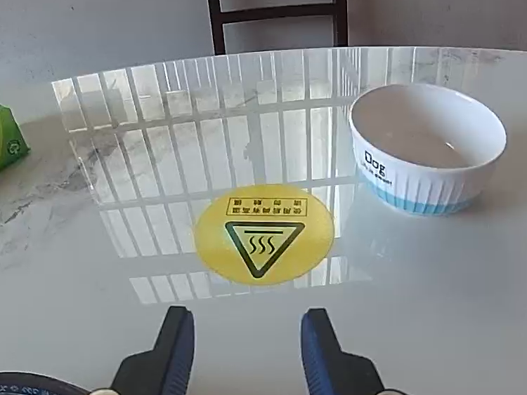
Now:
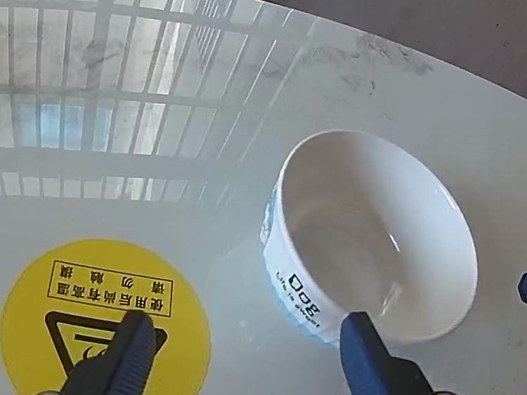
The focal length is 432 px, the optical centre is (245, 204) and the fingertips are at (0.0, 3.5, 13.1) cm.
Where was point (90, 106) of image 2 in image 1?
[247, 121]
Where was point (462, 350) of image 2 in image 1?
out of view
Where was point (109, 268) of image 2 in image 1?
[265, 197]
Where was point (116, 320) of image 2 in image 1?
[271, 222]
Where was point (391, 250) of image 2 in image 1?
[448, 149]
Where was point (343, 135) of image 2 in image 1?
[394, 86]
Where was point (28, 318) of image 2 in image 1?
[214, 228]
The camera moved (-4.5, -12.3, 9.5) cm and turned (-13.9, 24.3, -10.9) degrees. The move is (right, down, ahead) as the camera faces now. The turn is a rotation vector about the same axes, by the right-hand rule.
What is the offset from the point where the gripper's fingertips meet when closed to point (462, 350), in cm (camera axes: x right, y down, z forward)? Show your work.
Match in image 1: out of view, so can't triangulate
Depth by eye ≈ 24.5 cm
Right of the camera ≈ 14.2 cm
Down from the camera ≈ 9.6 cm
Offset = (right, down, depth) − fingertips = (14.2, 9.6, 24.5) − (0.0, 3.5, 13.1) = (14.2, 6.1, 11.4) cm
Would the fingertips close on that exact spot? no
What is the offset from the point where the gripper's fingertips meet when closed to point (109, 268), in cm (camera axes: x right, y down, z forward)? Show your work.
Match in image 1: (265, 197)
Lens distortion: small
Without the rotation = (265, 197) rotated by (13.9, -24.3, 10.9) degrees = (83, 69)
Shift in y = 69 − 268 = -199 px
Pixels from centre = 69 − 204 = -135 px
Depth = (focal length × move down − pixels from centre × move ahead) / shift = (432 × (-12.3) − (-135) × 9.5) / (-199) = (-5313.6 − (-1282.5)) / (-199) = -4031.1 / (-199) = 20.3 cm
Right of the camera ≈ -6.7 cm
Down from the camera ≈ 3.1 cm
Offset = (right, down, depth) − fingertips = (-6.7, 3.1, 20.3) − (0.0, 3.5, 13.1) = (-6.7, -0.4, 7.2) cm
Would the fingertips close on that exact spot? no
